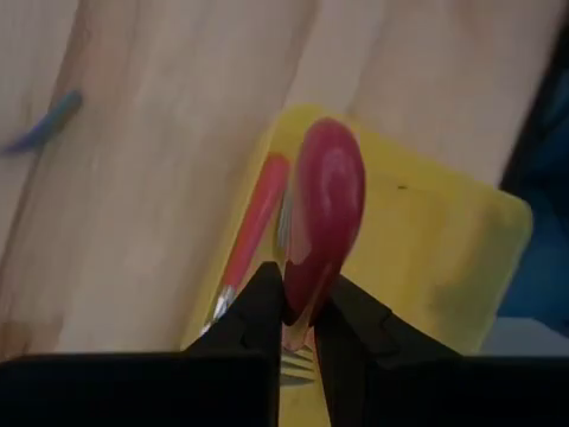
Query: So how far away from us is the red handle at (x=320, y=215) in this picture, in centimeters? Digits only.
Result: 6.6
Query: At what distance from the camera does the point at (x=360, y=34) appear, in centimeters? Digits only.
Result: 28.2
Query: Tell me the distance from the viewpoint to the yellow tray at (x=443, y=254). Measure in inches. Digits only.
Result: 13.0
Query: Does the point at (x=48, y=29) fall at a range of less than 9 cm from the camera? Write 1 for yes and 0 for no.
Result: 0
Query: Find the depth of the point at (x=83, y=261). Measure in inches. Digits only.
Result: 9.7
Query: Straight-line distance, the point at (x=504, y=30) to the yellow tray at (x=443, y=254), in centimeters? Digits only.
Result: 18.9
